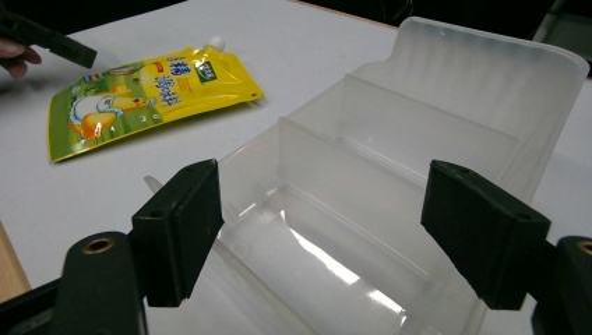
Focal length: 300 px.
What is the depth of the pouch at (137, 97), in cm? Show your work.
Physical size: about 20.3 cm
Edge pixels: (47, 126), (243, 65)
Size in the image = sqrt((243 - 47)^2 + (126 - 65)^2) = 205 px
Distance = focal length * physical size / size in the image = 300 * 20.3 / 205 = 29.7 cm
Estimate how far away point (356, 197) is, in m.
0.189
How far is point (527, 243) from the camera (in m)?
0.067
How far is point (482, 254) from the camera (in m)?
0.075
